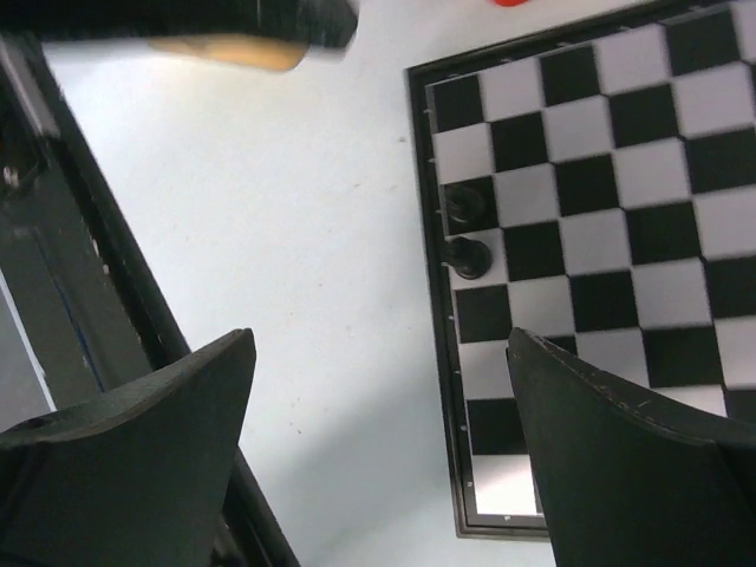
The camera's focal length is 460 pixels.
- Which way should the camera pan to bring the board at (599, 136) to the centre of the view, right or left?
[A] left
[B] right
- [B]
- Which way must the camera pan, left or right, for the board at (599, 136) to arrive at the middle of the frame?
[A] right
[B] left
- [A]
